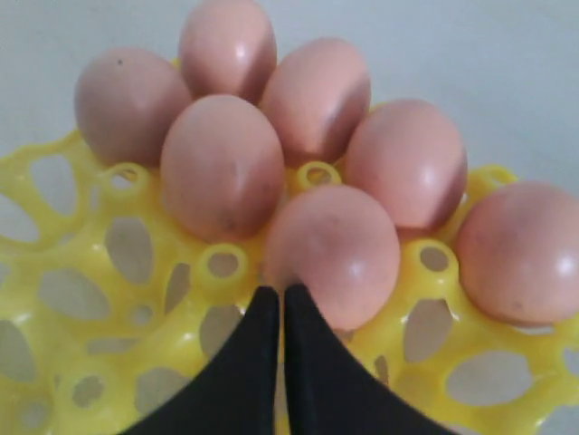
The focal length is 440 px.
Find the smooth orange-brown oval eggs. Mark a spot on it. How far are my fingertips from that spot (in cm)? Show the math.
Where the fingertips would meet: at (286, 317), depth: about 12.0 cm
Smooth orange-brown oval eggs: at (330, 255), depth: about 12.7 cm
Ahead = object depth - fingertip depth = 12.7 - 12.0 = 0.7 cm
Right of the fingertips: about 1.3 cm
Down from the fingertips: about -1.6 cm
Distance = sqrt(ahead^2 + right^2 + down^2) = sqrt(0.7^2 + 1.3^2 + (-1.6)^2) = 2.2 cm
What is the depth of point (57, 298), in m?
0.176
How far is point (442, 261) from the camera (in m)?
0.148
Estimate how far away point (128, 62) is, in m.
0.160
